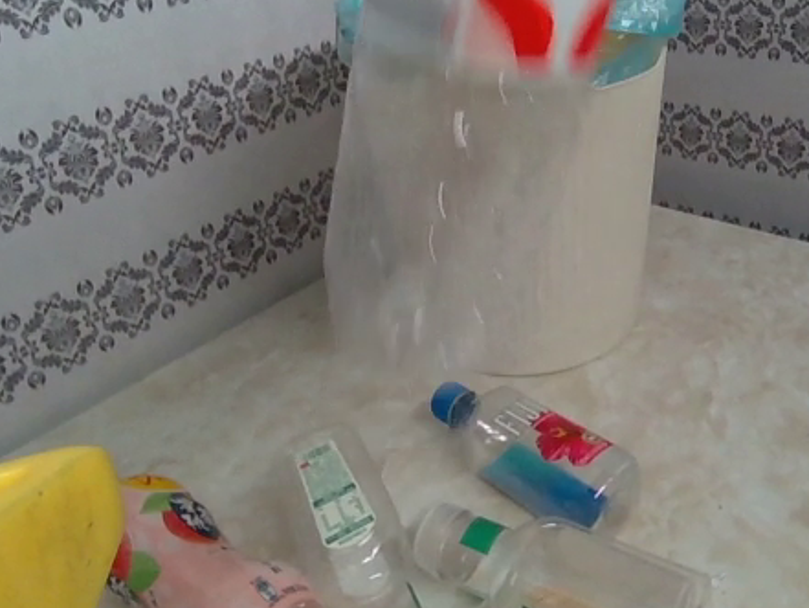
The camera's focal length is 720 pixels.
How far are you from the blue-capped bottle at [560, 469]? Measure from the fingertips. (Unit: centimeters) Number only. 37.3
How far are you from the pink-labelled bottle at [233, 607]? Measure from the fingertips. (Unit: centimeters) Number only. 33.2
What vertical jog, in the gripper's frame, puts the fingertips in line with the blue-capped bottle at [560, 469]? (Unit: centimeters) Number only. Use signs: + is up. -25.7
